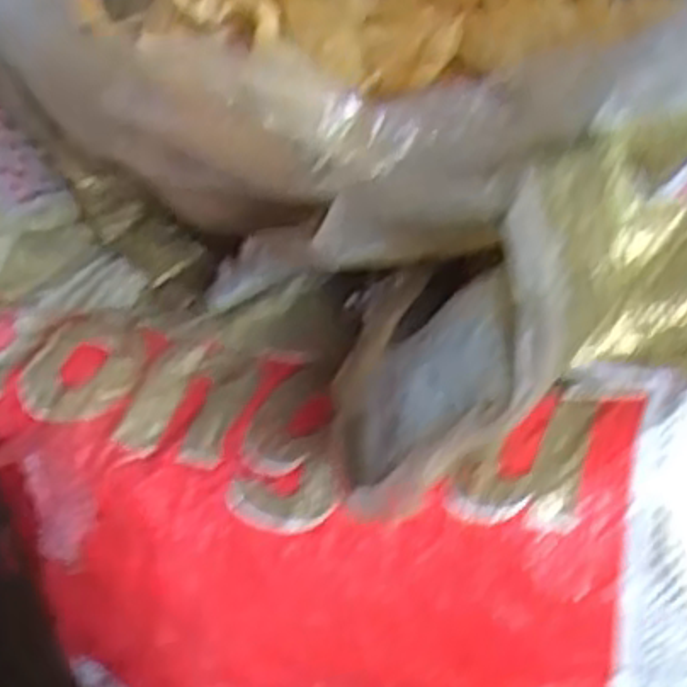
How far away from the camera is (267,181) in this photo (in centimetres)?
27.5

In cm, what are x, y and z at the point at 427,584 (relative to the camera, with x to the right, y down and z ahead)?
(2.1, 6.1, 27.5)

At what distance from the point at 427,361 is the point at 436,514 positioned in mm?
75

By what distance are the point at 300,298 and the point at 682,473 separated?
0.435ft

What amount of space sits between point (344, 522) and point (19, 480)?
0.370 feet

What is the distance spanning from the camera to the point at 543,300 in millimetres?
184

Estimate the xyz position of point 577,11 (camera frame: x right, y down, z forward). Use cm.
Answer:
(7.3, -10.4, 33.5)

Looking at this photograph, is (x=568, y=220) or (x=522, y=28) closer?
(x=568, y=220)

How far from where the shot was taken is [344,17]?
306mm

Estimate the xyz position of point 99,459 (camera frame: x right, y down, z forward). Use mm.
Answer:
(-69, 33, 316)

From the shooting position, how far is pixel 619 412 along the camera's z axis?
0.28 meters

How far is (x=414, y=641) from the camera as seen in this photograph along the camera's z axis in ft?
0.92

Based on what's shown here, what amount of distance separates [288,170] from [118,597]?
0.476ft

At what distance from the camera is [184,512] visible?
302 millimetres

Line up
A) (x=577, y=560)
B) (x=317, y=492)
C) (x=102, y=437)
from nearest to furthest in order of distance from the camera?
(x=577, y=560) < (x=317, y=492) < (x=102, y=437)

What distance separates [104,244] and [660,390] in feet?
0.71

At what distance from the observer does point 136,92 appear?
27.4 centimetres

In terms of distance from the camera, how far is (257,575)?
291mm

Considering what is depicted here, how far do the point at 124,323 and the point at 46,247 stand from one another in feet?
0.24

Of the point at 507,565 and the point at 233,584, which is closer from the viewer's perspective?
the point at 507,565

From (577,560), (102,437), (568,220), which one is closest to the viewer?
(568,220)

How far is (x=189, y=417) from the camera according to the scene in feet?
1.04

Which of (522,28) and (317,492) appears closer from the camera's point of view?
(317,492)
